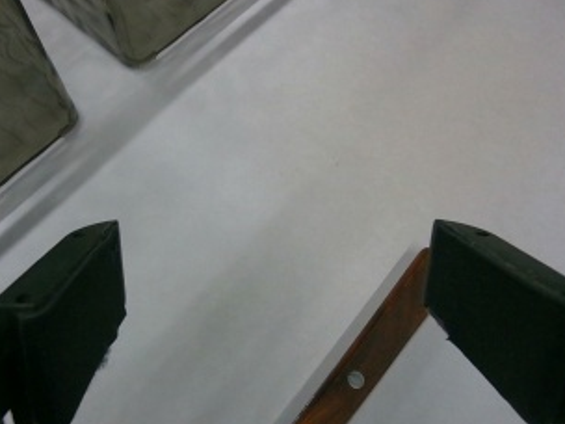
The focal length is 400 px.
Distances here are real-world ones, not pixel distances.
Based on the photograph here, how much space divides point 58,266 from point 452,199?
16.7 cm

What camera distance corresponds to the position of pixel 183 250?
165mm

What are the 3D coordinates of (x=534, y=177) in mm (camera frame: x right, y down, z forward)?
(116, -16, 198)

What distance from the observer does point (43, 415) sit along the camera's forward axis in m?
0.063

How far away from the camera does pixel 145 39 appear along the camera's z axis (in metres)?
0.185

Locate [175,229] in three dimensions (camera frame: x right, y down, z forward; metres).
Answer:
(-0.045, 0.007, 0.168)

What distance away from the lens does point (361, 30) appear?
0.220 metres

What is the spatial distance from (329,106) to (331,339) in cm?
10.9

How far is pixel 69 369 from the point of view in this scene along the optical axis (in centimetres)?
6.7

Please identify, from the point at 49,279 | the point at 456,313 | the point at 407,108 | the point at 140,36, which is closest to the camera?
the point at 49,279

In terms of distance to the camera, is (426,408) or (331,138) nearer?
(426,408)

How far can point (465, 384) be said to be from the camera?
160 millimetres

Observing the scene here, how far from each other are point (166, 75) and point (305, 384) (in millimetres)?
154

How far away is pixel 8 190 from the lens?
0.538 feet

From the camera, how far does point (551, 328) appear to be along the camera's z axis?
69 mm

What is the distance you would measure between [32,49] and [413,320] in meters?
0.171

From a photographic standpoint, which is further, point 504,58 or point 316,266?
point 504,58

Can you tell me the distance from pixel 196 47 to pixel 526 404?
0.196 metres

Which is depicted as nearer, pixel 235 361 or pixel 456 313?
pixel 456 313

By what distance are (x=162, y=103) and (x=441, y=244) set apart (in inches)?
5.78

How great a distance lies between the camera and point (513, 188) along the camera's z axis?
19.4cm

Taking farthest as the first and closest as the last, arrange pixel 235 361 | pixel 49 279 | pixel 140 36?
pixel 140 36 > pixel 235 361 > pixel 49 279

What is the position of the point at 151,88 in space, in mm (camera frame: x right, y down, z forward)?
(-64, -61, 192)
